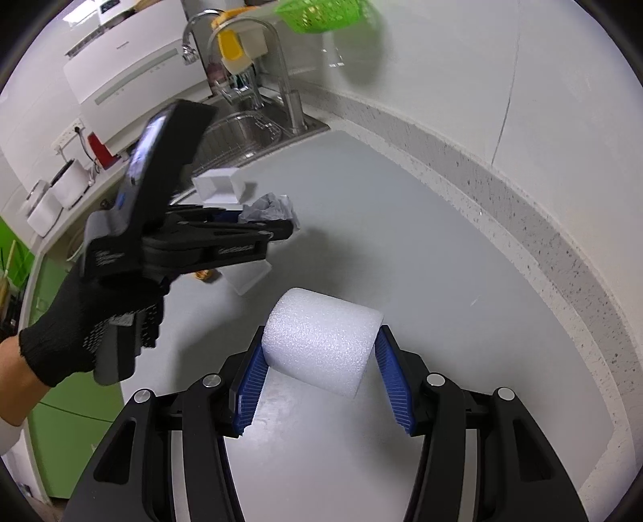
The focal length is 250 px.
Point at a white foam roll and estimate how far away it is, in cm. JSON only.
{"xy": [318, 339], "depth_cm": 9.9}
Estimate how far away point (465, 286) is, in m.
0.232
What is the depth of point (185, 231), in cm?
12.4
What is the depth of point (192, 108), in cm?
9.8
